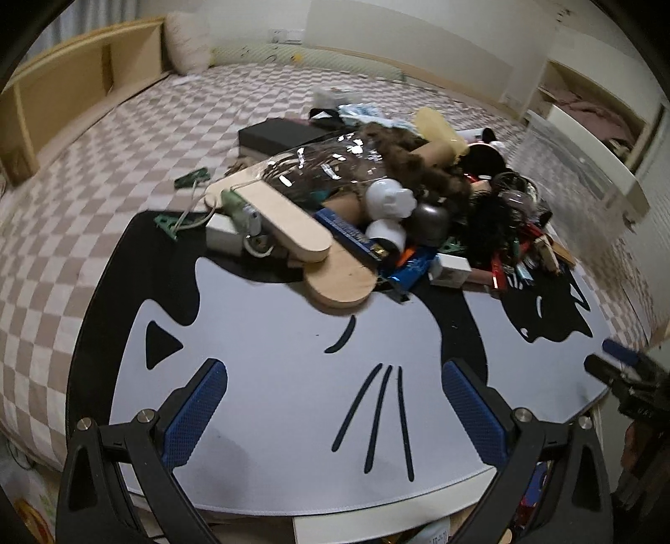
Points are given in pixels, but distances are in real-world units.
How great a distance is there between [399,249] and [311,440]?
18.5cm

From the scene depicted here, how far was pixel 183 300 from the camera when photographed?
0.643 feet

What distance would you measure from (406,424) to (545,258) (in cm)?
34.7

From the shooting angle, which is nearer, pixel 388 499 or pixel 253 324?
pixel 388 499

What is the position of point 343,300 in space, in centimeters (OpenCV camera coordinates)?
(0.9, 1.1, 21.5)

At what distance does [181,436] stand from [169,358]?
125 millimetres

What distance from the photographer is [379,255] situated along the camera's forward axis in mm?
229

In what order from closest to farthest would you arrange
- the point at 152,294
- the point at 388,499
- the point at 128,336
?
the point at 388,499
the point at 128,336
the point at 152,294

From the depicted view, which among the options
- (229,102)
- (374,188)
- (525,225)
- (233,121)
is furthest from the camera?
(229,102)

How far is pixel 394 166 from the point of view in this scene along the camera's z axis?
0.247 meters

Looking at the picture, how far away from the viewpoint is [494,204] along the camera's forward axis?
25.8 cm

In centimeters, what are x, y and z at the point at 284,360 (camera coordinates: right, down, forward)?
(-3.7, 5.6, 18.8)

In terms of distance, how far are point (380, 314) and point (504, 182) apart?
0.925 feet

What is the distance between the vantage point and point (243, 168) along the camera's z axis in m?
0.282

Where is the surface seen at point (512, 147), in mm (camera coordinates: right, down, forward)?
(708, -549, 715)

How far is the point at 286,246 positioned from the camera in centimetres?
21.8

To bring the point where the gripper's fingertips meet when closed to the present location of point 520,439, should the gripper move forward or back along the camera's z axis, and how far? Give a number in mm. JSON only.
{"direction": "back", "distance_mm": 80}

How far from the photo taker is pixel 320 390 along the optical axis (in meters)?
0.179

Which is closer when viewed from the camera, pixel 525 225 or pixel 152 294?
pixel 152 294

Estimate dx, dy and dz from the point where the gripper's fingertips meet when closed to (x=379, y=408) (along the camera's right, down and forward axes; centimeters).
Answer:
(3.5, 5.6, 4.5)

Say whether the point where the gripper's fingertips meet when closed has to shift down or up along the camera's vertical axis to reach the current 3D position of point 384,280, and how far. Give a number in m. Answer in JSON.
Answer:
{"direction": "up", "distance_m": 0.041}

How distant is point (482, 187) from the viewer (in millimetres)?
300

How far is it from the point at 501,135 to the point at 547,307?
914 mm

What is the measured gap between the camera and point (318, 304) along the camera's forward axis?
22.6 centimetres

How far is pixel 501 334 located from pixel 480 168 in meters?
0.274

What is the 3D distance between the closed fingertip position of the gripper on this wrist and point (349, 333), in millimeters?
83

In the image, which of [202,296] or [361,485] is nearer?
[361,485]
